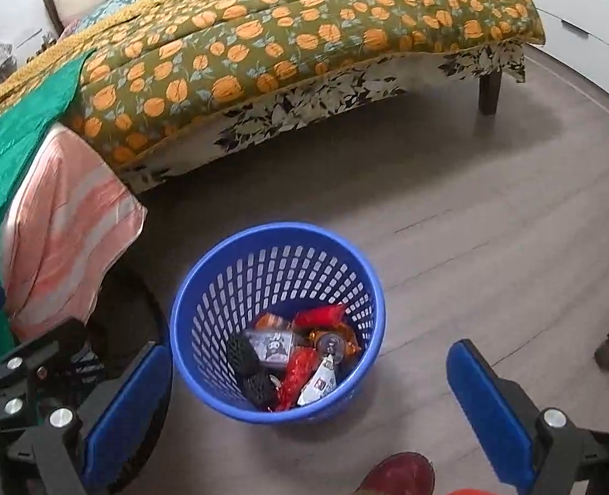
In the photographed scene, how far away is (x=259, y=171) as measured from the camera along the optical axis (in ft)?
2.974

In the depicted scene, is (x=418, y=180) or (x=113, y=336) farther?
(x=418, y=180)

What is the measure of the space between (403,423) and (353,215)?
462 millimetres

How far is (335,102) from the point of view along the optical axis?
28.31 inches

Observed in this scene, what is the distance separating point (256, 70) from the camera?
0.522m

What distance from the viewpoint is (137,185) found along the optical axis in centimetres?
70.2

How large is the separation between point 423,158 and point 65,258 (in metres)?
0.833

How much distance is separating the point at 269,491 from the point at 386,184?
0.718 metres

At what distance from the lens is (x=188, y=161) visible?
0.709 metres

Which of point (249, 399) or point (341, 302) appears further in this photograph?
point (341, 302)

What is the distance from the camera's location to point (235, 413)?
0.303 m

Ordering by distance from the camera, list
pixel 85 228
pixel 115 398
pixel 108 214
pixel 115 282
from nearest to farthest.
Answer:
pixel 115 398 < pixel 85 228 < pixel 108 214 < pixel 115 282

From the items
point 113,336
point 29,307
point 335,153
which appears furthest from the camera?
point 335,153

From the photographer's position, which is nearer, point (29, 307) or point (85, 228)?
point (29, 307)

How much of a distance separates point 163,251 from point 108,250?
0.299m

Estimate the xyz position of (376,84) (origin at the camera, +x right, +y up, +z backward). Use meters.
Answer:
(0.168, 0.384, -0.711)

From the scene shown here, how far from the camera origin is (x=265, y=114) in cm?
68.6

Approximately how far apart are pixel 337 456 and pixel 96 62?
2.861 ft

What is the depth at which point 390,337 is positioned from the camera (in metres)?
0.589

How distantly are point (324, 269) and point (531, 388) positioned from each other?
0.445 meters

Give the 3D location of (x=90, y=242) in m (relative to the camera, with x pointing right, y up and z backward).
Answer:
(-0.327, 0.010, -0.439)

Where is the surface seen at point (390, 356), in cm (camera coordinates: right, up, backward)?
(15.5, -19.5, -56.8)

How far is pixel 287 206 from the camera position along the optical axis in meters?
0.815
